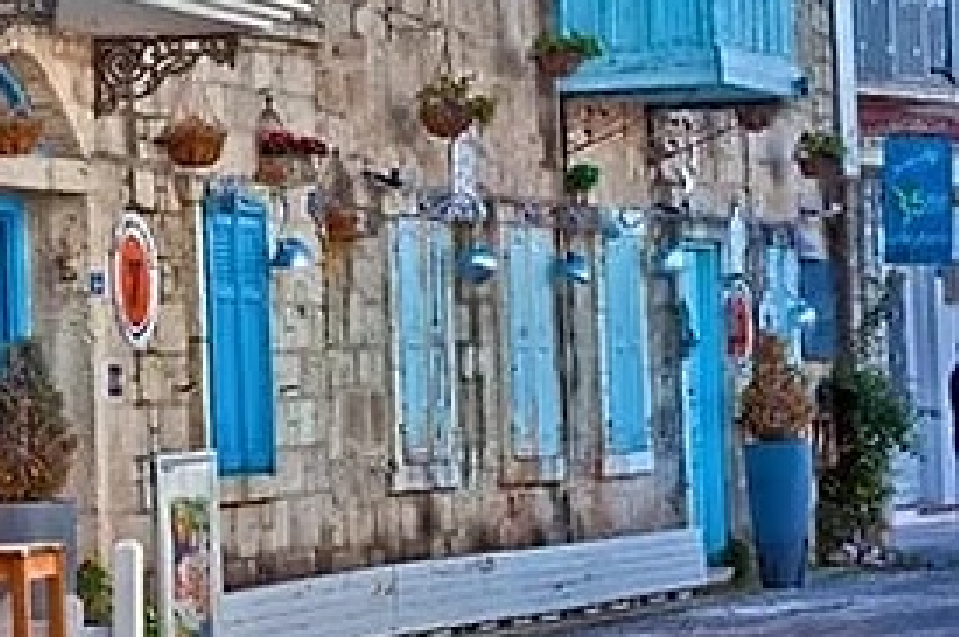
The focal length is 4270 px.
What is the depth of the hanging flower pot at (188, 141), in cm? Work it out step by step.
Edges: (156, 141), (227, 141)
Physical span ≈ 34.2 cm
Span in pixels = 227 - 156 = 71 px
Distance = focal length * physical span / span in pixels = 4270 * 34.2 / 71 = 2056.8 cm
